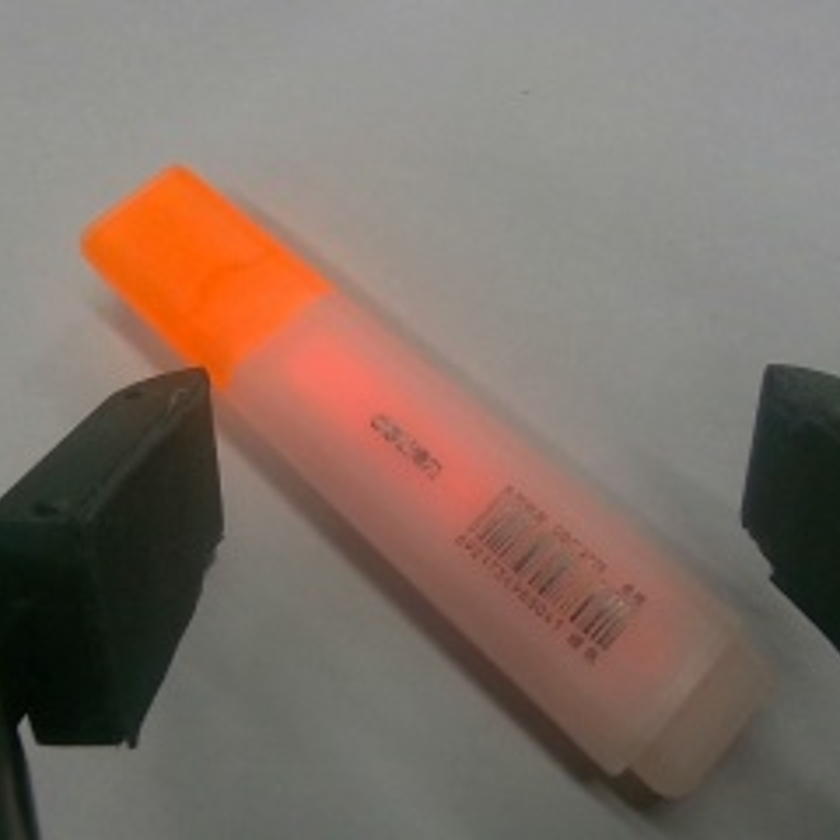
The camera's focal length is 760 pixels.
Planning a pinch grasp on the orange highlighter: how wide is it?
~1.0 in
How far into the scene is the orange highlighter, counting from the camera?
~4.0 in
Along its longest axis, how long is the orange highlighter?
~4.7 in
